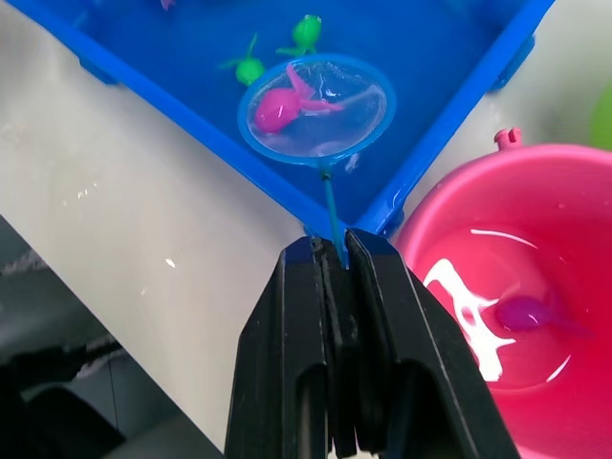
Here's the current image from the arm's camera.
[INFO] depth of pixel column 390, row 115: 6.5 inches
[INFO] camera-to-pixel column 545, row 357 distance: 7.5 inches
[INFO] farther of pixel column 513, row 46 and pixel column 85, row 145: pixel column 85, row 145
